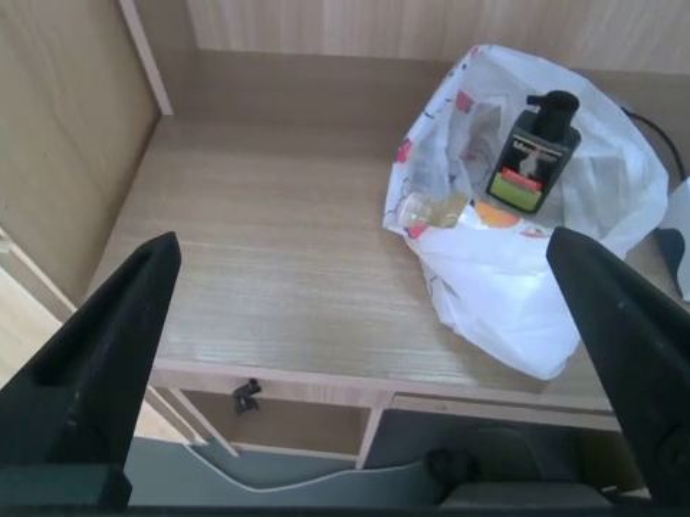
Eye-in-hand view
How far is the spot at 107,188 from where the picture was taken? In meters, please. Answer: about 0.504 m
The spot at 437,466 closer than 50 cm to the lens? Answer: no
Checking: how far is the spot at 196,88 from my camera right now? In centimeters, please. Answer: about 62.5 cm
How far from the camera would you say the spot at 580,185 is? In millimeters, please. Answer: about 528 mm
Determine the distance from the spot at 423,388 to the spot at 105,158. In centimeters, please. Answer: about 39.9 cm
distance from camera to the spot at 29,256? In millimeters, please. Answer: about 402 mm
